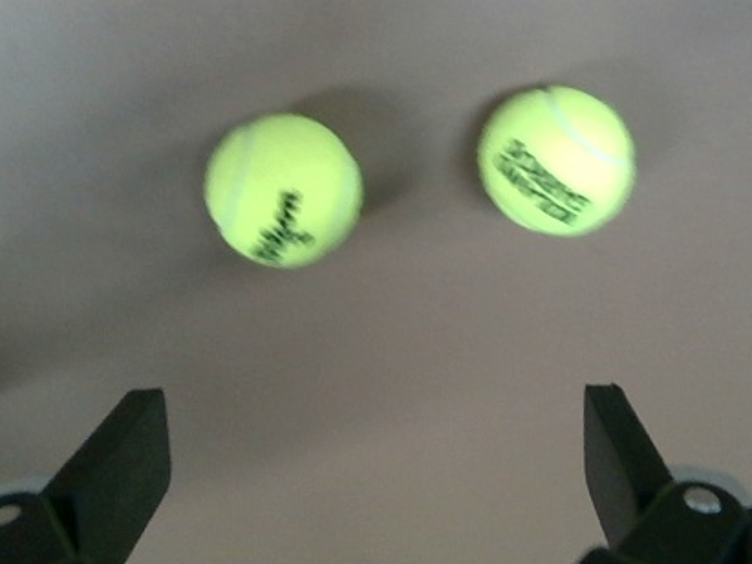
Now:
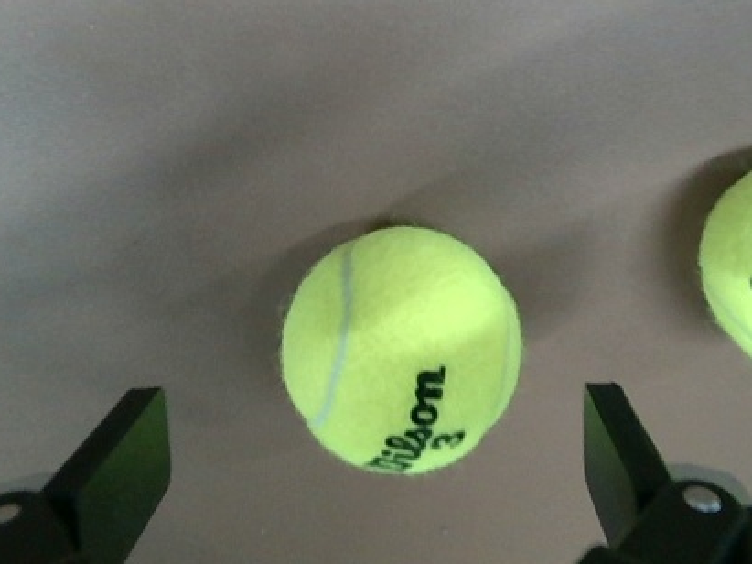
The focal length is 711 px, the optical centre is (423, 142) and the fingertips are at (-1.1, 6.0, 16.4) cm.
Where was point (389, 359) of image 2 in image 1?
[268, 185]
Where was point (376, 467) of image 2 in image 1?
[261, 259]
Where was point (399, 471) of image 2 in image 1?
[276, 263]
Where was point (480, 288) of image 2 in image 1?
[329, 151]
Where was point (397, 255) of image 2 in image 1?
[280, 128]
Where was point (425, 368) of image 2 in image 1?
[289, 192]
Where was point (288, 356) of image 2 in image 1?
[210, 185]
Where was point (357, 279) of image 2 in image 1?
[254, 139]
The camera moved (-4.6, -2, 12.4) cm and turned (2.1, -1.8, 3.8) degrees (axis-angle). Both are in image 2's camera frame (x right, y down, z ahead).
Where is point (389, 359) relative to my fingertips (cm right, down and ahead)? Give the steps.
In image 1: (268, 185)
Lens distortion: small
Without the rotation = (268, 185) rotated by (-2.1, 1.8, -3.8) degrees = (295, 220)
Parallax in y = 220 - 359 = -139 px
Pixels from centre = 220 - 142 = 78 px
Depth = (focal length · move down - pixels from centre · move ahead) / parallax = (711 · (-2) - 78 · 12.4) / (-139) = (-1422 - 967.2) / (-139) = -2389.2 / (-139) = 17.2 cm
Right of the camera = (x - centre x) · depth / focal length = (389 - 423) · 17.2 / 711 = -0.8 cm
Down from the camera = (y - centre y) · depth / focal length = (359 - 142) · 17.2 / 711 = 5.2 cm
Offset = (right, down, depth) - fingertips = (-0.8, 5.2, 17.2) - (-1.1, 6.0, 16.4) = (0.3, -0.8, 0.8) cm
Between the fingers? maybe
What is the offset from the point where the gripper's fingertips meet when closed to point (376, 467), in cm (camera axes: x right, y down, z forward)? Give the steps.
In image 1: (261, 259)
Lens distortion: small
Without the rotation = (261, 259) rotated by (-2.1, 1.8, -3.8) degrees = (292, 295)
Parallax in y = 295 - 467 = -172 px
Pixels from centre = 295 - 142 = 153 px
Depth = (focal length · move down - pixels from centre · move ahead) / parallax = (711 · (-2) - 153 · 12.4) / (-172) = (-1422 - 1897.2) / (-172) = -3319.2 / (-172) = 19.3 cm
Right of the camera = (x - centre x) · depth / focal length = (376 - 423) · 19.3 / 711 = -1.3 cm
Down from the camera = (y - centre y) · depth / focal length = (467 - 142) · 19.3 / 711 = 8.8 cm
Offset = (right, down, depth) - fingertips = (-1.3, 8.8, 19.3) - (-1.1, 6.0, 16.4) = (-0.2, 2.8, 2.9) cm
Between the fingers? no
